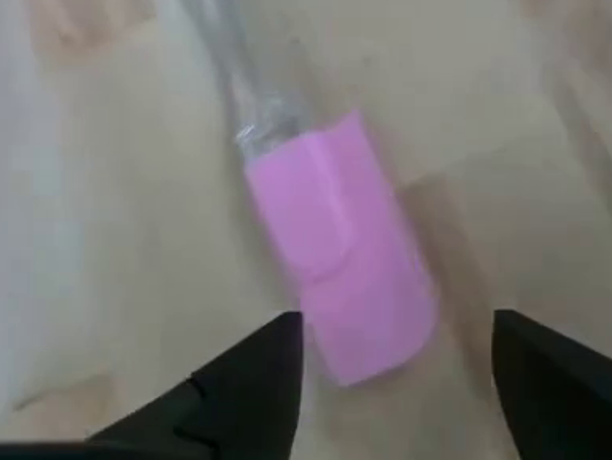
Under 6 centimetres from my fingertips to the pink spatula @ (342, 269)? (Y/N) Y.
